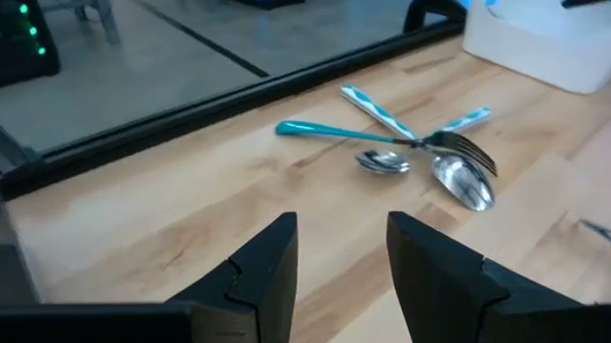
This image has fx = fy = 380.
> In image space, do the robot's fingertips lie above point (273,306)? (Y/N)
Y
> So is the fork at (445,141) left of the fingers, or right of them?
Right
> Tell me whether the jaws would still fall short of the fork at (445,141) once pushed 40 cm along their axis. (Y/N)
N
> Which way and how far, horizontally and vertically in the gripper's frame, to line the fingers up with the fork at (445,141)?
11.0 cm to the right and 3.9 cm down
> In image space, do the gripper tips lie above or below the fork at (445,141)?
Below
